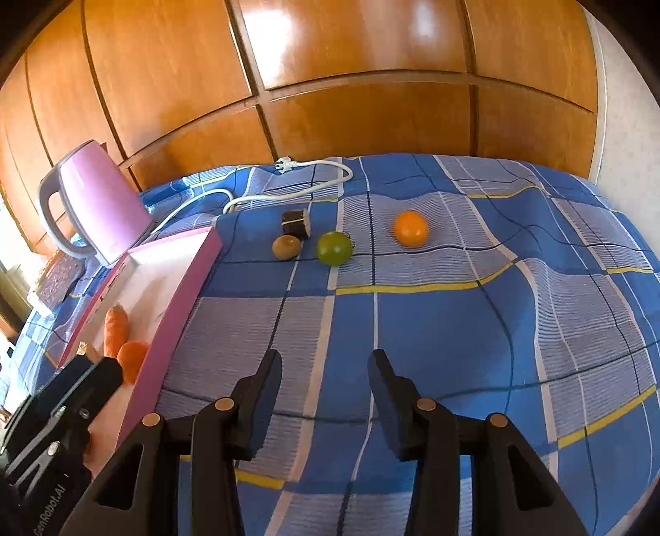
How wide must the gripper open to fit around the green fruit at (333, 246)?
Options: 33 mm | 18 mm

33 mm

Depth to the green fruit at (333, 246), please.
Options: 319 mm | 453 mm | 225 mm | 644 mm

225 mm

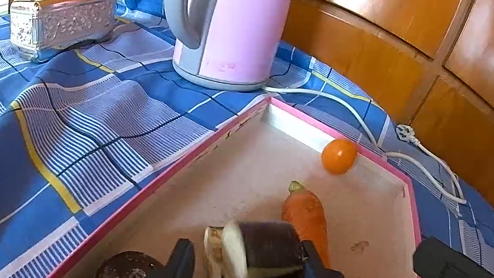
How wide must the gripper open to fit around the small orange at (340, 152)?
Options: 7 mm | 19 mm | 33 mm | 11 mm

33 mm

Depth to the silver tissue box, please.
Options: 414 mm | 264 mm

264 mm

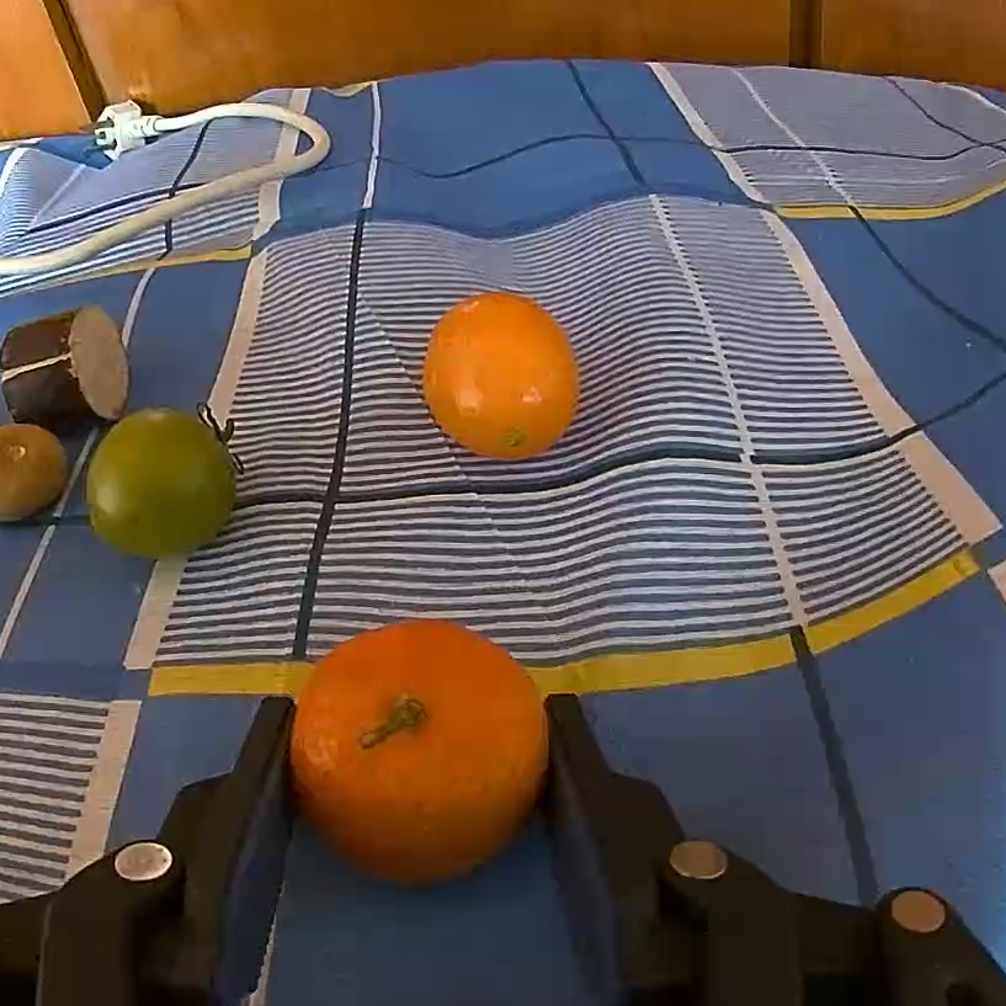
How wide must the gripper open to fit around the orange fruit at (498, 381)?
Options: 67 mm | 16 mm | 136 mm | 33 mm

33 mm

Depth to the green fruit at (156, 480), please.
Options: 105 mm | 150 mm

150 mm

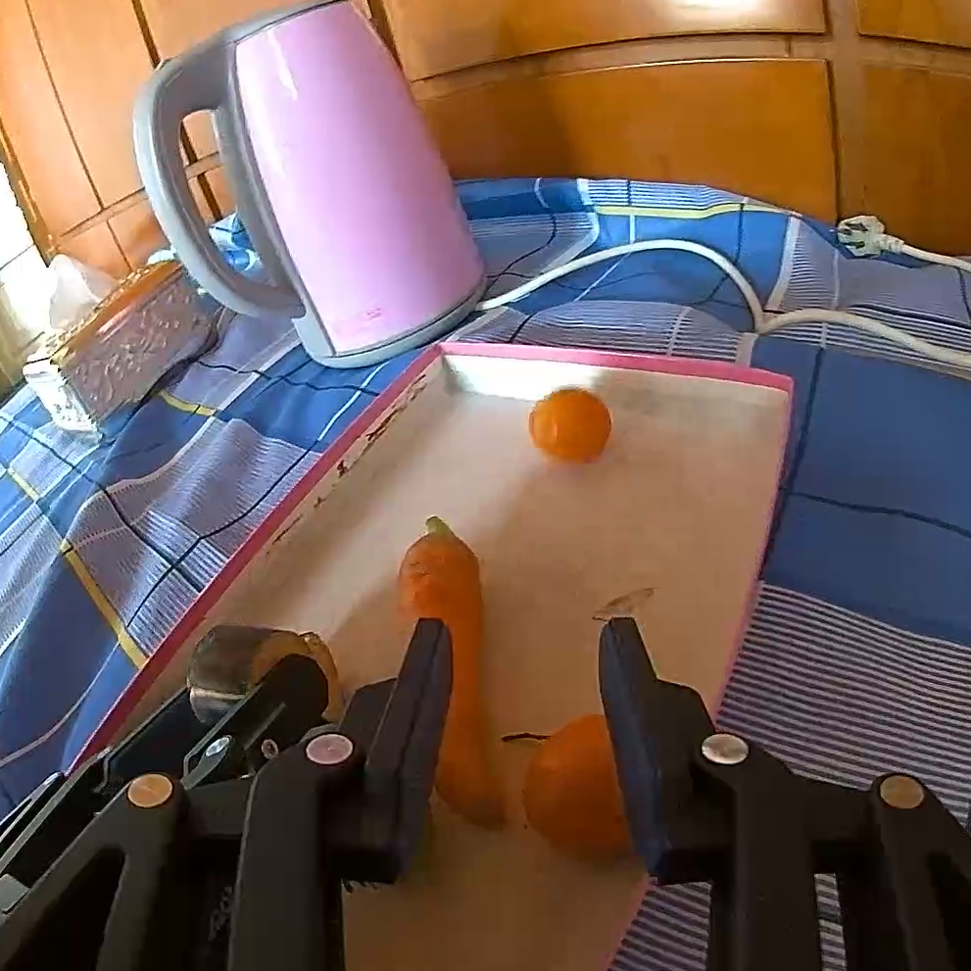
How wide must the gripper open to fit around the orange at (571, 423)?
Options: 36 mm | 25 mm

36 mm

Depth to the carrot at (440, 574), please.
Options: 48 mm | 97 mm | 196 mm

196 mm

